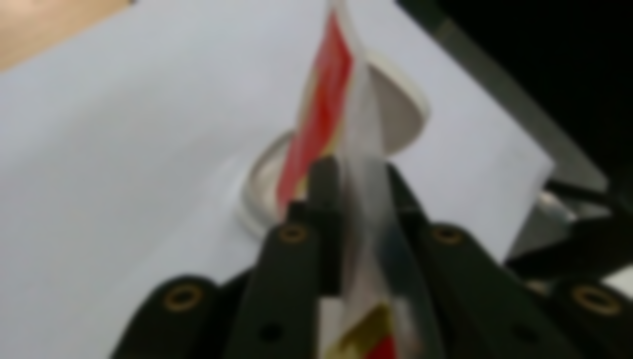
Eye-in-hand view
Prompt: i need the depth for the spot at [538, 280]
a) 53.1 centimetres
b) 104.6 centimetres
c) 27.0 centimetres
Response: a

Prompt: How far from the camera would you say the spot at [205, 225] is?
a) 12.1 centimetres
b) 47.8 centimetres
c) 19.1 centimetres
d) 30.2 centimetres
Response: d

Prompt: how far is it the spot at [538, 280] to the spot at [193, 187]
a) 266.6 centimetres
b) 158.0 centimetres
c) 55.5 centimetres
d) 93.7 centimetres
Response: c

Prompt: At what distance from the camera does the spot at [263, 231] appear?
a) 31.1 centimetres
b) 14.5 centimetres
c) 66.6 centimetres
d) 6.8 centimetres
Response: a

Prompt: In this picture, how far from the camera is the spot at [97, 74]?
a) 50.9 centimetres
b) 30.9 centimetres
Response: b

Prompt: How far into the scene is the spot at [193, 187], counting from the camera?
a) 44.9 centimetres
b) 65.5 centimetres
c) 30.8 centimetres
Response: c

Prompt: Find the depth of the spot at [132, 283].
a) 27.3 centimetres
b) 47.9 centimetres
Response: a

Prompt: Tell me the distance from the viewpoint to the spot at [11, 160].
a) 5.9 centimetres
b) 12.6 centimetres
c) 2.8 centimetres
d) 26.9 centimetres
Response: d

